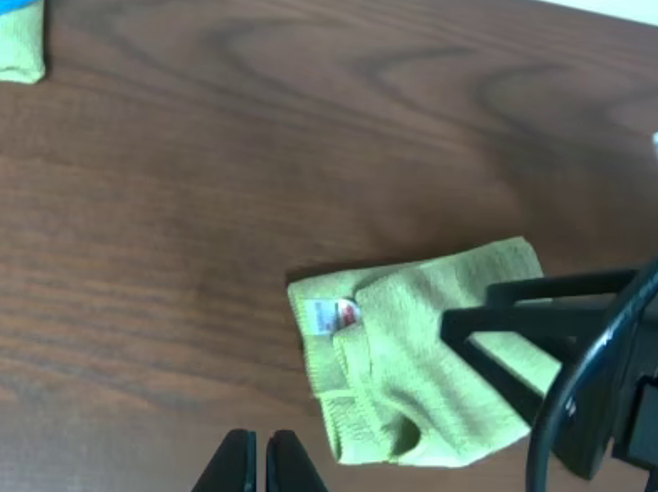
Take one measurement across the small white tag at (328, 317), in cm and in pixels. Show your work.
Physical size ≈ 3.1 cm
Opposite edges: (308, 317), (360, 317)
Apparent size = 360 - 308 = 52 px
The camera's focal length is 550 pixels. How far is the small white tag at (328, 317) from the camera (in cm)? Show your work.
Depth = focal length · physical size / apparent size = 550 · 3.1 / 52 = 32.8 cm
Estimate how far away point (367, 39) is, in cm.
41.2
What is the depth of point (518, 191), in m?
0.403
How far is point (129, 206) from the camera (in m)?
0.334
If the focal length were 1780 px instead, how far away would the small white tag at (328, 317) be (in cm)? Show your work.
Depth = focal length · physical size / apparent size = 1780 · 3.1 / 52 = 106.1 cm
